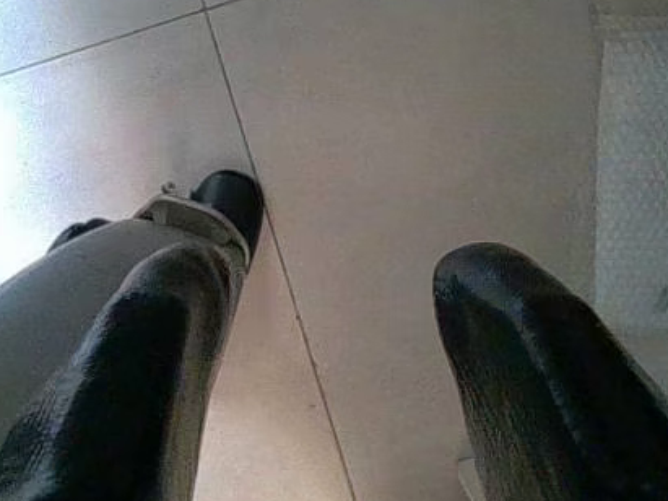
Q: If I drew a straight line from the tiled floor at pixel [407, 64] to the spot at [389, 156], how long would it be? No need to be exact. Use a full sentence.
A: The segment joining the tiled floor at pixel [407, 64] and the spot at [389, 156] has a length of 9 centimeters.
Q: depth of the spot at [426, 10]
No need to be exact. Use a full sentence.
A: The spot at [426, 10] is at a depth of 60 centimeters.
Q: What depth does the camera see the tiled floor at pixel [407, 64] at? No need to be exact. Use a full sentence.
A: The distance between the camera and the tiled floor at pixel [407, 64] comes out to 61 centimeters.
Q: how far apart the spot at [426, 10] and the spot at [629, 360]
No need to be exact. Use a full sentence.
A: The real-world distance between the spot at [426, 10] and the spot at [629, 360] is approximately 58 centimeters.
